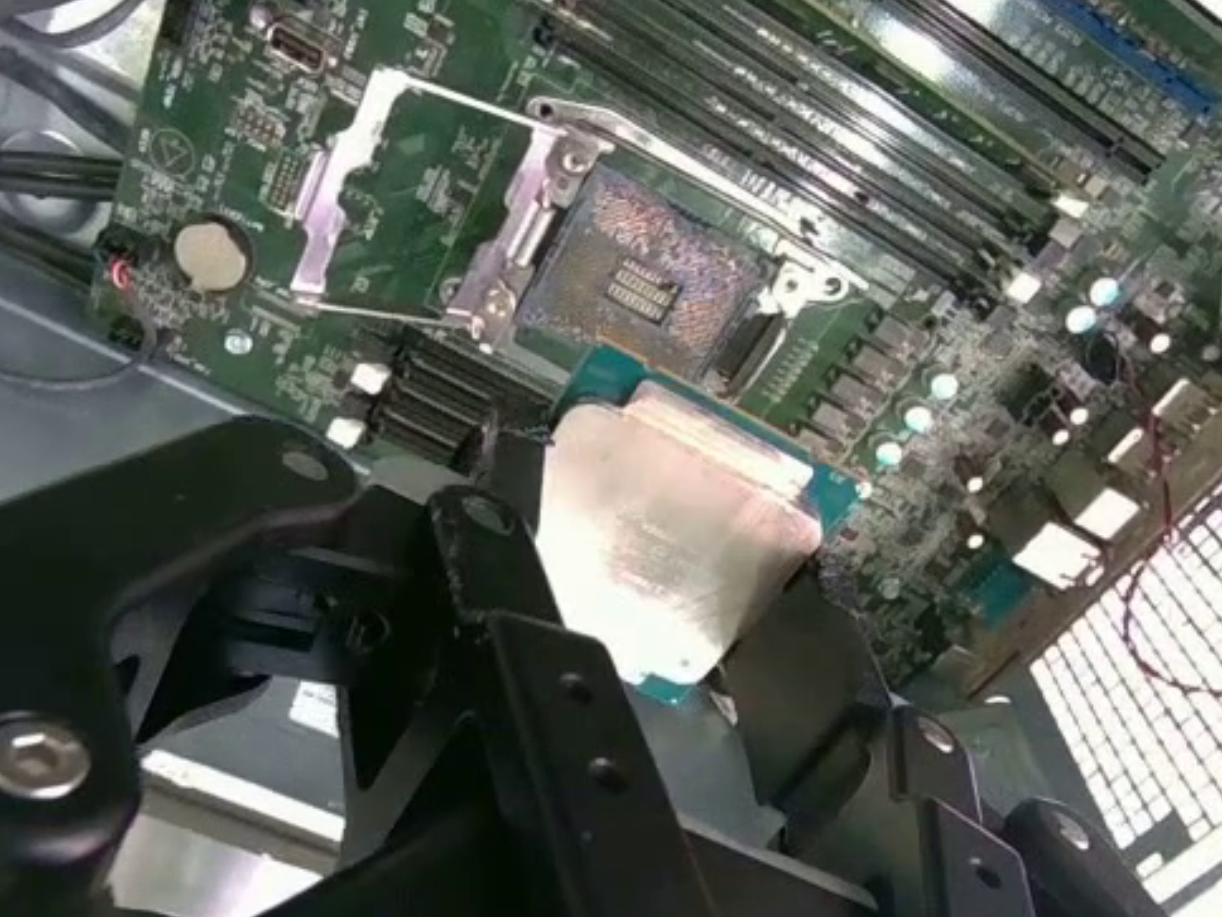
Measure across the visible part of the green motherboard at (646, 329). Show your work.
Actual size ≈ 31.4 cm
Edges: (160, 329), (1215, 329)
Apparent size = 1215 - 160 = 1055 px
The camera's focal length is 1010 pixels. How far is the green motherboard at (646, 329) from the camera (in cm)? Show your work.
Depth = focal length * actual size / apparent size = 1010 * 31.4 / 1055 = 30.1 cm
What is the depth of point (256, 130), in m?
0.269
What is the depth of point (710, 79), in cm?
25.7
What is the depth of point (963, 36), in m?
0.246
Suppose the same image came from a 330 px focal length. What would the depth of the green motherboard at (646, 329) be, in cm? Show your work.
Depth = focal length * actual size / apparent size = 330 * 31.4 / 1055 = 9.8 cm
